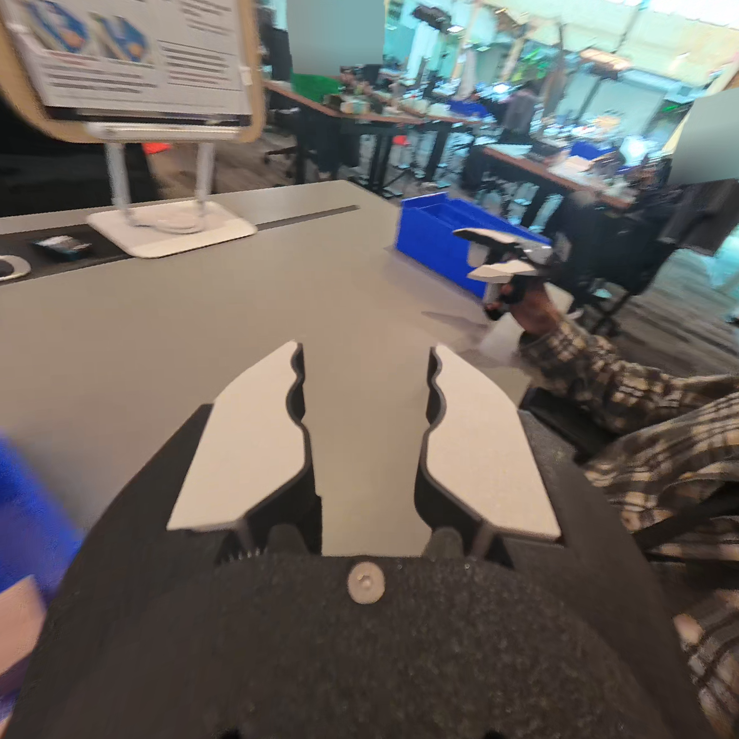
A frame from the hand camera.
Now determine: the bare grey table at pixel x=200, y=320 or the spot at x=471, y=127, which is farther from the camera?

the spot at x=471, y=127

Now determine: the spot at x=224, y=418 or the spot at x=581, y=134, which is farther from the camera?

the spot at x=581, y=134

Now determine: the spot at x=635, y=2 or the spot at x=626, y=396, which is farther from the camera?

the spot at x=635, y=2

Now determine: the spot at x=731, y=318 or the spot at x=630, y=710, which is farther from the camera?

the spot at x=731, y=318

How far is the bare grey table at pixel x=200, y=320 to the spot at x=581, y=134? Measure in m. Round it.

around 5.0 metres

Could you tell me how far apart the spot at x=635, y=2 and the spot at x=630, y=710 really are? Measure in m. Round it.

around 7.1 metres

